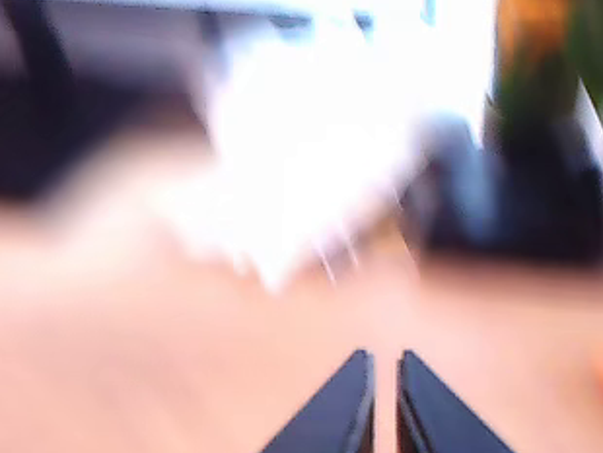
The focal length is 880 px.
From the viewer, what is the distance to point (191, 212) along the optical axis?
1.624ft

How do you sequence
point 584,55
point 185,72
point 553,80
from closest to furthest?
point 584,55 < point 553,80 < point 185,72

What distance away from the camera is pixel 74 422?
36.5 cm

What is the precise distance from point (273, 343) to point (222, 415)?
0.047 metres

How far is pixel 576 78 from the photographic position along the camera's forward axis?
0.374 m

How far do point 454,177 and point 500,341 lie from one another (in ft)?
0.350

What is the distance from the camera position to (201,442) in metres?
0.352

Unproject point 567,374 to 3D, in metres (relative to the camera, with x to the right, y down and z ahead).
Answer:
(0.112, 0.063, 0.371)

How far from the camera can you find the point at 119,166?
1.772ft

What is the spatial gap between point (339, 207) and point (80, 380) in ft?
0.470

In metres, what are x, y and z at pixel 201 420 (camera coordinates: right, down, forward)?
(-0.039, 0.077, 0.361)

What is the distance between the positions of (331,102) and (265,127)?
3.8cm

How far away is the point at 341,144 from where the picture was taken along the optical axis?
1.479 feet

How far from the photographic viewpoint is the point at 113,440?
356 mm

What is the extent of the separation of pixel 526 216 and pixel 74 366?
221 mm

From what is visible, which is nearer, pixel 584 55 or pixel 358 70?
pixel 584 55

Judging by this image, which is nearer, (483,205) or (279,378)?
(279,378)

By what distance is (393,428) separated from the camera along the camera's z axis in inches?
13.81

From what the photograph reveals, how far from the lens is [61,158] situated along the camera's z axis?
54.8 cm

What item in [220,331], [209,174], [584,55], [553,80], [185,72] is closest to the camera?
[584,55]

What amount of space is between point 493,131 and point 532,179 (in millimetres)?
47

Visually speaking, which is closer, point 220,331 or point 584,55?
point 584,55

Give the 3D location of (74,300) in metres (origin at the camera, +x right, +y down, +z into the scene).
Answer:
(-0.107, 0.035, 0.434)
